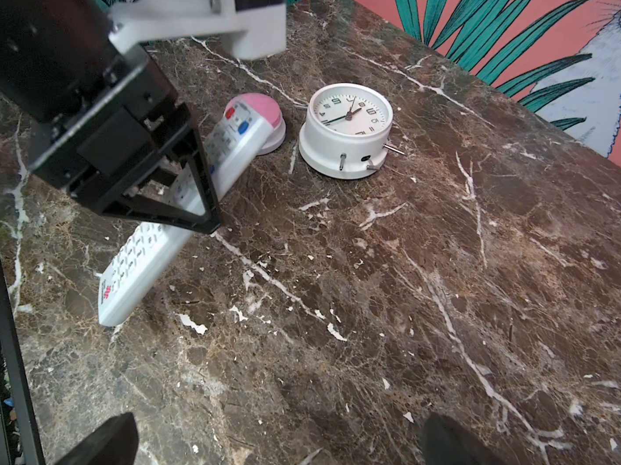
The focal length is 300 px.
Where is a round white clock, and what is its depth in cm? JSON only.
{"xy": [343, 133], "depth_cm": 34.6}
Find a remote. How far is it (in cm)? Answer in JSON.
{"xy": [238, 136], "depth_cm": 18.5}
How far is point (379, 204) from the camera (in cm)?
35.4
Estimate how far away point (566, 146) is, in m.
0.41
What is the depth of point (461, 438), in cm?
7.7
